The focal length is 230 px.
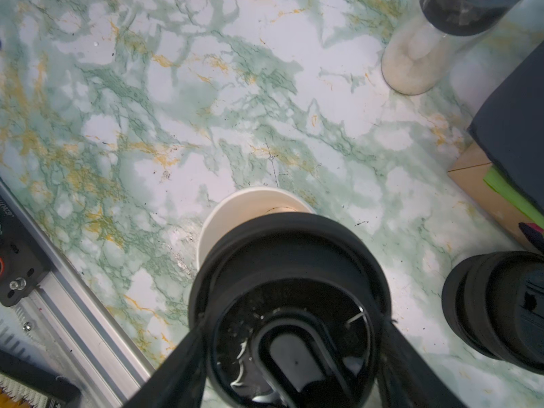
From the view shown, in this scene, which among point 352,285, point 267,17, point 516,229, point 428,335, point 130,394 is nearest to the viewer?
point 352,285

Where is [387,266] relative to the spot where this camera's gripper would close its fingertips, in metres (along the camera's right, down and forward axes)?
(0.117, 0.014, 0.139)

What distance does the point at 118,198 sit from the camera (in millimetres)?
289

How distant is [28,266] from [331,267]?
0.38 m

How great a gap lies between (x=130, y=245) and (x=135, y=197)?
5.3cm

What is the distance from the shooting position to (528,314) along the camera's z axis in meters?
0.16

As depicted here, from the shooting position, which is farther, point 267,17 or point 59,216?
point 59,216

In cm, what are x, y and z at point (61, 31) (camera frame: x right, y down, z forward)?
(-26.2, -20.3, 30.2)

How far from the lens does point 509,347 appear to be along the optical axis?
0.17 meters

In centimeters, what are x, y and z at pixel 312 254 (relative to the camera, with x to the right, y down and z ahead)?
(1.6, 1.7, 8.4)

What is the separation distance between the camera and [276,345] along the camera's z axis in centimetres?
8.1

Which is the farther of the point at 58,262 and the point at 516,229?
the point at 58,262

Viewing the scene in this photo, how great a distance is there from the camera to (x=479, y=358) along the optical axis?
219 millimetres

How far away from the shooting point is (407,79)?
0.21 m

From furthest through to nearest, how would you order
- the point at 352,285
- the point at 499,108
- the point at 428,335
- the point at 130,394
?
the point at 130,394 → the point at 428,335 → the point at 499,108 → the point at 352,285

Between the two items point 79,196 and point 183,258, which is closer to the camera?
point 183,258

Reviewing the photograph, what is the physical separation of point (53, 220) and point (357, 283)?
1.219 ft

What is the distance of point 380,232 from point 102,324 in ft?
1.11

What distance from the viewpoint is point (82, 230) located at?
0.30 metres

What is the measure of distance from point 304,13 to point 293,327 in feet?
0.97

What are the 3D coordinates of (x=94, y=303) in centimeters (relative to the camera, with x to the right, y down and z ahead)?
(-21.2, 11.1, 29.4)

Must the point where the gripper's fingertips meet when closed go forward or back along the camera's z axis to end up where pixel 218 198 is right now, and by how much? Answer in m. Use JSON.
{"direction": "forward", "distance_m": 0.172}

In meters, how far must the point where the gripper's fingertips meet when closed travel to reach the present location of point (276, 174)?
0.18

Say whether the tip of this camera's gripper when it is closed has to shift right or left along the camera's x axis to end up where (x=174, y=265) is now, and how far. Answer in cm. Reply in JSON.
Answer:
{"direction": "left", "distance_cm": 11.8}

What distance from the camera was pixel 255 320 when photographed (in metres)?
0.08

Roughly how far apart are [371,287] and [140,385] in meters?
0.32

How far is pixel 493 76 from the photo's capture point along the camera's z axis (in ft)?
0.70
